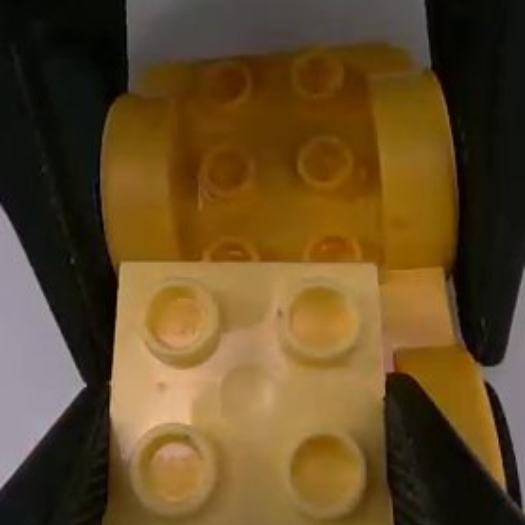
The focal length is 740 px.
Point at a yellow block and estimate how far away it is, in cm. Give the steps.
Position in the image: (248, 490)
Edge pixels: (114, 430), (382, 430)
Span in the image = 382 − 114 = 268 px
True span ≈ 3.0 cm
Distance from the camera = focal length × true span / span in the image = 740 × 3.0 / 268 = 8.3 cm
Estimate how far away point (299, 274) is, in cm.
9.1
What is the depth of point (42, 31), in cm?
10.4
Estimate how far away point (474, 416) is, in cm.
9.8
